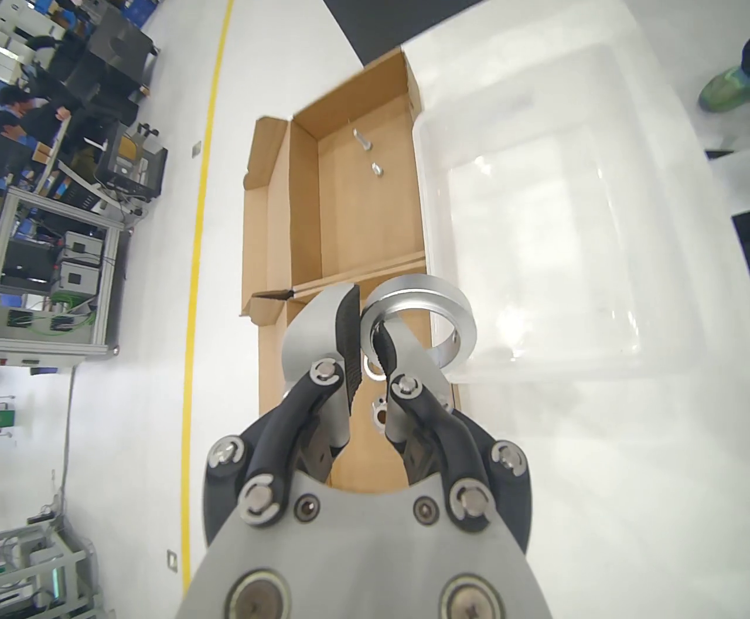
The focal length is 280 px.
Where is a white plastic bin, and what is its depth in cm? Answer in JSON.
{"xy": [545, 213], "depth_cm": 32.2}
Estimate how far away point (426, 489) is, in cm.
6.4
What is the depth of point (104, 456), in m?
2.287
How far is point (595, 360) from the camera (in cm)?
28.0
